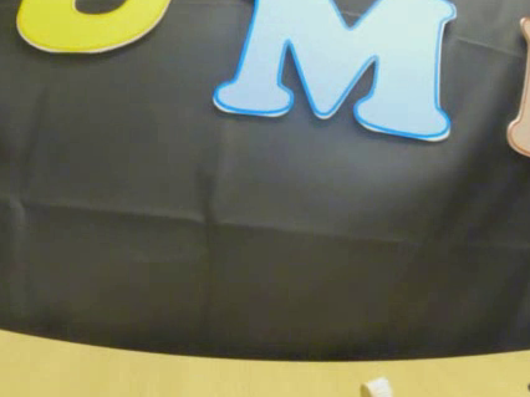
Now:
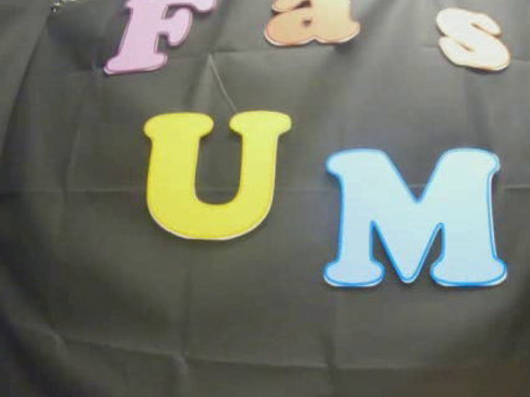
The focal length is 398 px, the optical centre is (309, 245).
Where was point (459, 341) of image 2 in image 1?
[379, 209]
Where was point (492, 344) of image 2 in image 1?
[419, 220]
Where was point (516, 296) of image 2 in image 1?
[457, 165]
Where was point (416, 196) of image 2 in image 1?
[349, 23]
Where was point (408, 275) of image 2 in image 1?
[324, 109]
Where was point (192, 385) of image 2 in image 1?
[28, 240]
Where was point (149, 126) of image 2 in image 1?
out of view
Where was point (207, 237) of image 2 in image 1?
[76, 49]
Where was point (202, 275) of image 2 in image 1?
[58, 95]
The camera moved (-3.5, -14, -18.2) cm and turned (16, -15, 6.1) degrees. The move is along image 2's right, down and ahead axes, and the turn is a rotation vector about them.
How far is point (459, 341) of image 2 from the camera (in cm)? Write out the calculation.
Match in image 1: (379, 209)
Lens distortion: too large to triangulate
Depth ≈ 75.5 cm
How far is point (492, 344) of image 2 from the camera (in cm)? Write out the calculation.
Match in image 1: (419, 220)
Lens distortion: too large to triangulate
Depth ≈ 75.3 cm
